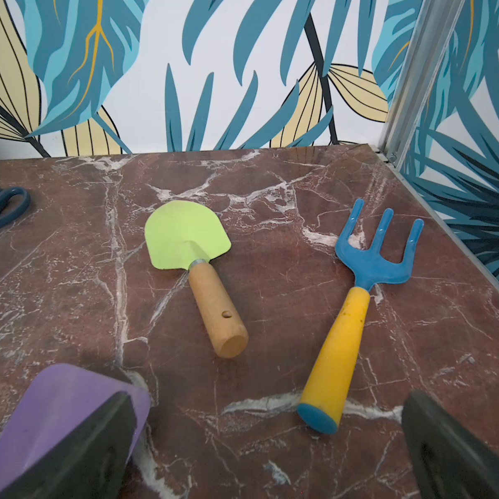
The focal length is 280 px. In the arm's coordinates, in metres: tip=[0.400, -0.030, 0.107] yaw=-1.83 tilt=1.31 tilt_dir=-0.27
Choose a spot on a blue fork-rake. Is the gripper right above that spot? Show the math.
Blue fork-rake: at (320, 408)
Spot straight below the gripper: (261, 476)
Error right in the picture ~ 0.032 m
Error up in the picture ~ 0.025 m
Picture right, in the arm's axes = (cos(yaw), sin(yaw)) = (cos(-1.83), sin(-1.83)) = (-0.256, -0.967)
Picture up, in the arm's axes = (-sin(yaw), cos(yaw)) = (0.967, -0.256)
Move = error right * picture right + error up * picture up = 0.032 * (-0.256, -0.967) + 0.025 * (0.967, -0.256) = (0.016, -0.037) m
Target = tip + move = (0.400, -0.030) + (0.016, -0.037) = (0.416, -0.067) m
Length of the move = sqrt(0.016**2 + (-0.037)**2) = 0.040 m
Lined up (within 0.02 m)? 0.040 >= 0.02, so no
